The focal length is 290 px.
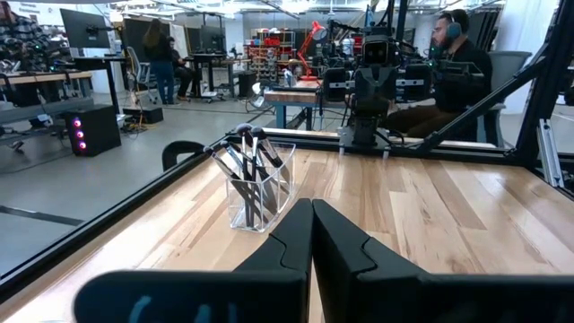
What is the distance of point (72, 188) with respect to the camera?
2307 millimetres

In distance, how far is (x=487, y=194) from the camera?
1.737 feet

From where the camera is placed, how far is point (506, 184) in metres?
0.57

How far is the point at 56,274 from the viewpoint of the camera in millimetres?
329

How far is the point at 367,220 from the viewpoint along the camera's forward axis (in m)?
0.45

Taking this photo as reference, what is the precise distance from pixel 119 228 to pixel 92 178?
252.4cm

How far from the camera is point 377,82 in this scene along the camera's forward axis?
507 mm

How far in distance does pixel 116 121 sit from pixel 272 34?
2.52 metres

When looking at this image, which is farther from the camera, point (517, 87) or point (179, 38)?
point (179, 38)

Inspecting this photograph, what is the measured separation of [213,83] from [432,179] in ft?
16.23

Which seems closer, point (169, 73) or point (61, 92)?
point (61, 92)

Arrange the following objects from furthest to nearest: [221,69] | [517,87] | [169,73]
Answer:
[221,69] > [169,73] > [517,87]

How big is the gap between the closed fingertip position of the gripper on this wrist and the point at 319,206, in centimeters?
1.2

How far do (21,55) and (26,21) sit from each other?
366mm

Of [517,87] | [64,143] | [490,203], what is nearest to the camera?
[490,203]

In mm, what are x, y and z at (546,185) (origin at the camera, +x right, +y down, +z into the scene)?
(508, 42, 567)

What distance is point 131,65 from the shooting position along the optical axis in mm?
3913

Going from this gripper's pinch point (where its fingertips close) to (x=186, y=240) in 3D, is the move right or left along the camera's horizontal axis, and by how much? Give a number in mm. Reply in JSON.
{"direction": "left", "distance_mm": 149}

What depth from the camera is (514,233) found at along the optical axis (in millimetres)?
415

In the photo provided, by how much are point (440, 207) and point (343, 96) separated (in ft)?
0.88

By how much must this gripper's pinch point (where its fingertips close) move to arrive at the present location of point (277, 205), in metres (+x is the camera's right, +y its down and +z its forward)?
(-0.029, 0.046, 0.353)

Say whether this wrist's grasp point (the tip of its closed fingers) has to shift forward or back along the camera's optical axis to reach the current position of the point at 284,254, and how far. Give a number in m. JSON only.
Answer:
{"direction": "back", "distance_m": 0.045}

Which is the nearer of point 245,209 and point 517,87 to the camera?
point 245,209

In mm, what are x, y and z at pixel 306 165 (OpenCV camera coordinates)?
(38, 3, 653)

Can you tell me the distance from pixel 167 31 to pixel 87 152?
2.08m

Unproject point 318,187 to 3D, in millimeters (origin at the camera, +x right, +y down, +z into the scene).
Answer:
(56, 45, 552)

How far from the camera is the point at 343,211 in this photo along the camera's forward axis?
471 mm
